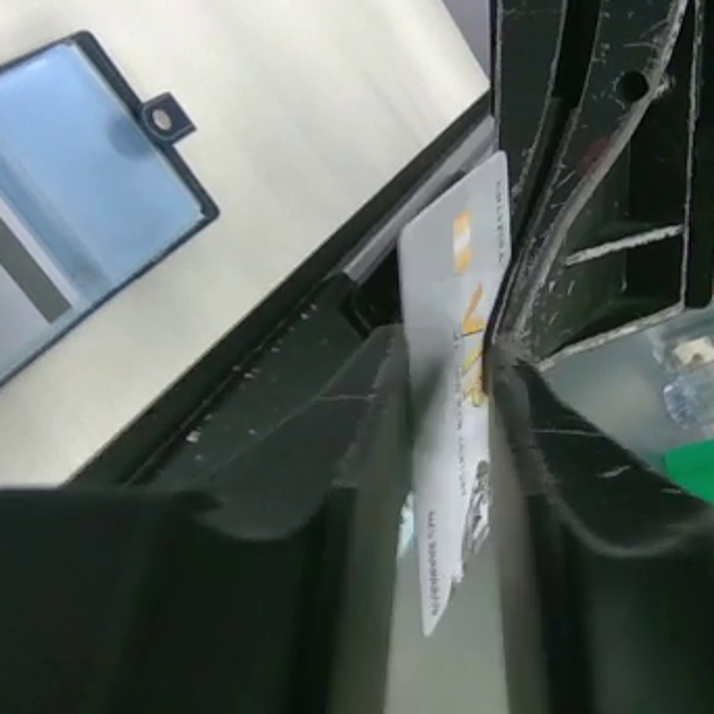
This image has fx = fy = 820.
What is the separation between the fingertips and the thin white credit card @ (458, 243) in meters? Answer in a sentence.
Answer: The fingertips are 0.022 m from the thin white credit card.
